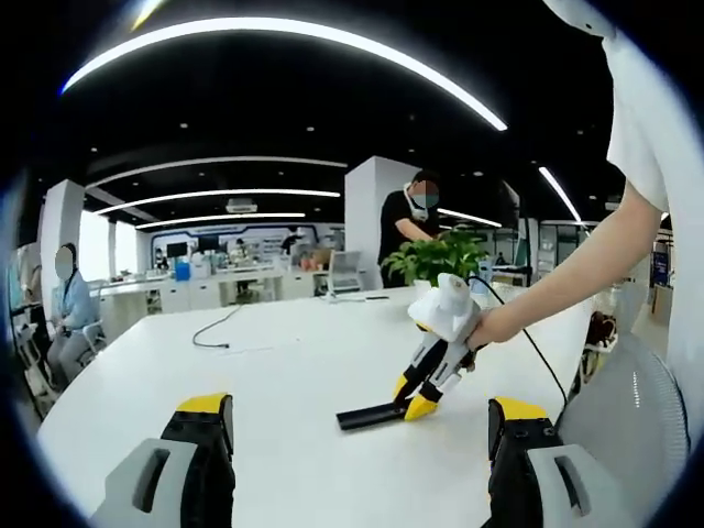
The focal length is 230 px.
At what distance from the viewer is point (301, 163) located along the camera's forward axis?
11.491ft

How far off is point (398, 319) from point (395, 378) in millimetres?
400

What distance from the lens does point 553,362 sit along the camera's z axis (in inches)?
15.04

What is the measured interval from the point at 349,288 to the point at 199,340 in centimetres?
240.0

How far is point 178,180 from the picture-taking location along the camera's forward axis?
9.887 ft

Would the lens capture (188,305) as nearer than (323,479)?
No

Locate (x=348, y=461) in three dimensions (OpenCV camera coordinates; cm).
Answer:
(-2.0, 20.8, 21.7)

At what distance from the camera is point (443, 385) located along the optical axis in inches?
10.55

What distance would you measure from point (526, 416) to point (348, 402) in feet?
1.05

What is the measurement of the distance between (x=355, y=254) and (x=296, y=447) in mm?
2795

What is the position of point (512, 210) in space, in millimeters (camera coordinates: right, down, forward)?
(1190, -606, 1545)

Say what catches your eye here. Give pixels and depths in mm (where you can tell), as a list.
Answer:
- table (276,363): 471 mm
- black cable (218,345)
- potted plant (438,259): 765 mm

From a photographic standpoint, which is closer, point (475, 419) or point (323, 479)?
point (323, 479)

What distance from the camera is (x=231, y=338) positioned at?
60.1cm

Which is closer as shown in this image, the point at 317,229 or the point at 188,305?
the point at 188,305

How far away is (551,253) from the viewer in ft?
14.20

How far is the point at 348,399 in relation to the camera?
35.0 centimetres

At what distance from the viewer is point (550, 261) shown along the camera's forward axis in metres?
4.33
